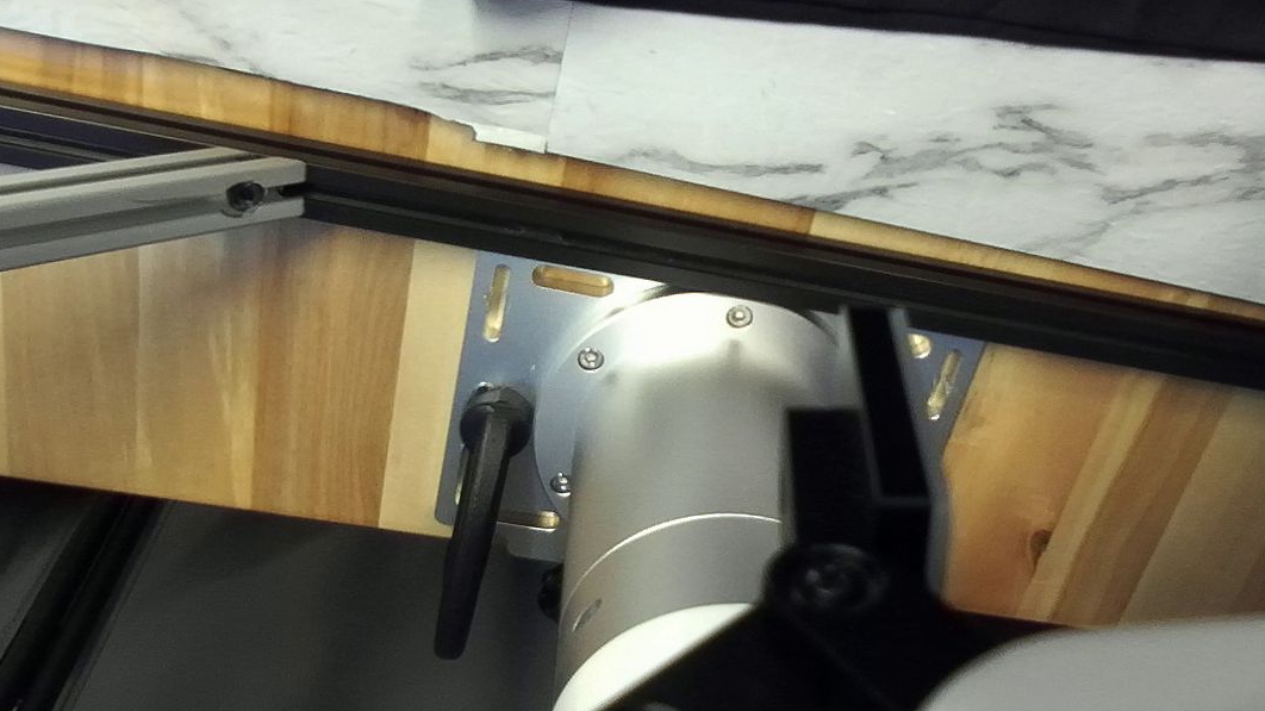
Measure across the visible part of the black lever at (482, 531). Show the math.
Physical size: about 8.9 cm
Edges: (473, 614), (499, 387)
Apparent size = sqrt((499 - 473)^2 + (614 - 387)^2) = 228 px
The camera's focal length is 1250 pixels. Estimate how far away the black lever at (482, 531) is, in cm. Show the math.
Distance = focal length * physical size / apparent size = 1250 * 8.9 / 228 = 48.8 cm
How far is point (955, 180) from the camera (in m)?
0.43
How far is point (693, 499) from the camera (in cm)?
35.3
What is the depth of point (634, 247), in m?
0.42
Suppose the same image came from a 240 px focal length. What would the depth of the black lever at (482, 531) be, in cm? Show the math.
Distance = focal length * physical size / apparent size = 240 * 8.9 / 228 = 9.4 cm
